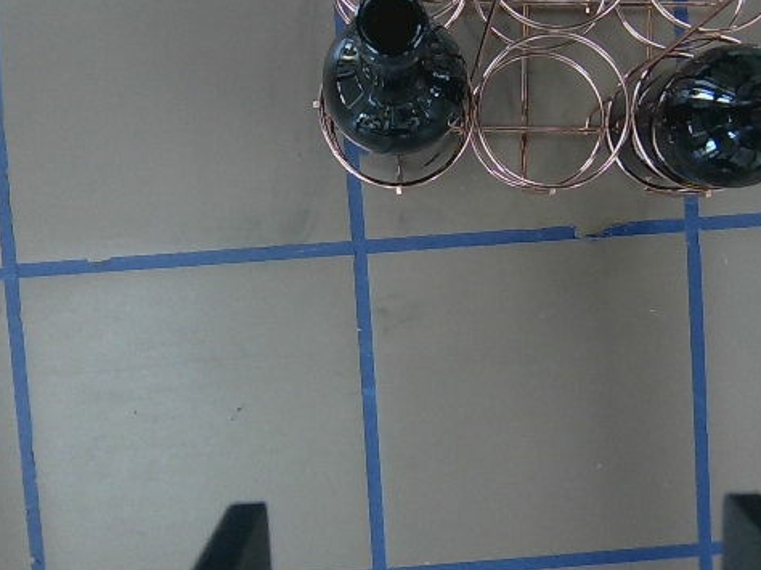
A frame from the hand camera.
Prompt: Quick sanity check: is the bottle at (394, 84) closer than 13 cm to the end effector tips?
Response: no

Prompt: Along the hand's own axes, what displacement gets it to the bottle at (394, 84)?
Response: left: 3.0 cm; up: 11.1 cm; forward: 17.1 cm

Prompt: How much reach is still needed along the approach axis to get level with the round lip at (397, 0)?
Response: 12.0 cm

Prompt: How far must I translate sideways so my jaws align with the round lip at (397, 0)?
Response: left: 2.6 cm

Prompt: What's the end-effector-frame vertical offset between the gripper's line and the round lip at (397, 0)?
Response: up: 13.5 cm

